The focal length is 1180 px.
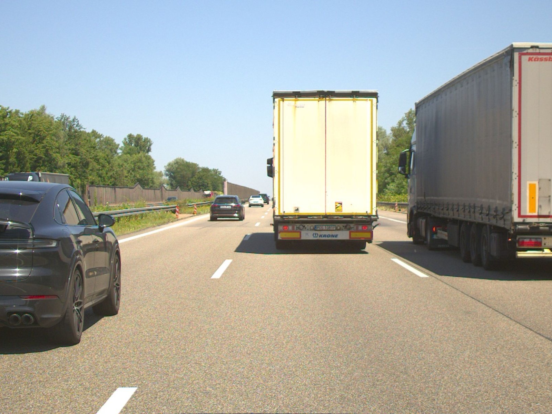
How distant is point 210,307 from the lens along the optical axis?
51.5 ft

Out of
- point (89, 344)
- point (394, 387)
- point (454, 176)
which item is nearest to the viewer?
point (394, 387)

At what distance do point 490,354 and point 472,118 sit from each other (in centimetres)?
1471

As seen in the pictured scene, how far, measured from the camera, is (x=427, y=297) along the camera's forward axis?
1717 centimetres

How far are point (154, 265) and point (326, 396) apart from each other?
53.9ft

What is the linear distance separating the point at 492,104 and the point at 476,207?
8.70 feet

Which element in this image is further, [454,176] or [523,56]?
[454,176]

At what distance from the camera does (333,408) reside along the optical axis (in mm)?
8380

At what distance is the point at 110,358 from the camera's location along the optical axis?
1099cm

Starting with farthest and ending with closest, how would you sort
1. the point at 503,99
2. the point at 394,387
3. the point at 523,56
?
1. the point at 503,99
2. the point at 523,56
3. the point at 394,387

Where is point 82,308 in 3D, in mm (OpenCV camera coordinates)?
(-1957, 1021, 11925)

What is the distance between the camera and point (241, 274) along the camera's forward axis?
70.8ft

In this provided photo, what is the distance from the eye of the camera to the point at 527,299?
16.8 m

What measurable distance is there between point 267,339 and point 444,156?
59.3ft

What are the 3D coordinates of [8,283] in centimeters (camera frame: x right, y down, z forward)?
(-208, 59, 917)

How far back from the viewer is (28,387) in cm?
928

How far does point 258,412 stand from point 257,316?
6.42m

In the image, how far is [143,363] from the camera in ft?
34.8

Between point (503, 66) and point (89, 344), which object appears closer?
point (89, 344)

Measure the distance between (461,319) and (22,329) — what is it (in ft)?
21.3

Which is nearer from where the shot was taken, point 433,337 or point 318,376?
point 318,376

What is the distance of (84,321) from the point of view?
12.5 meters

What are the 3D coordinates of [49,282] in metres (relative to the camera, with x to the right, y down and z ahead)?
(-1.97, 0.65, 10.26)
